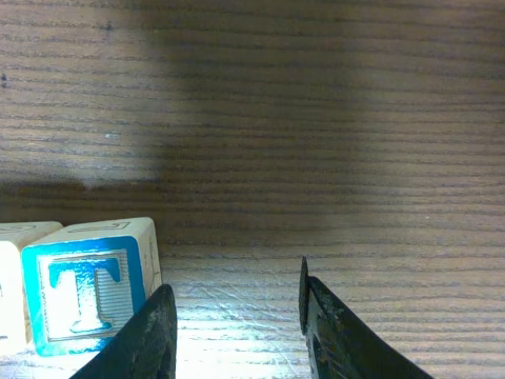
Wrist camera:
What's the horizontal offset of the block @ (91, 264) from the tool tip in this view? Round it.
Best guess: 4cm left.
